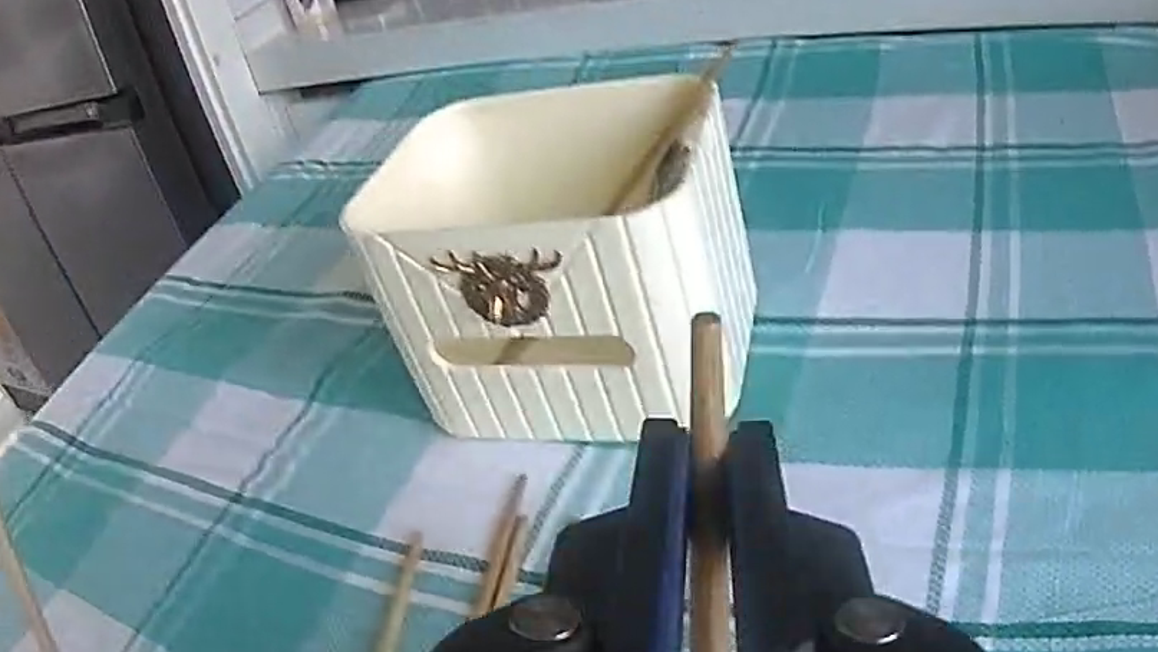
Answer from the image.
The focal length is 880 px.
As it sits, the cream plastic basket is 12 cm tall.
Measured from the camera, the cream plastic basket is 35 cm away.
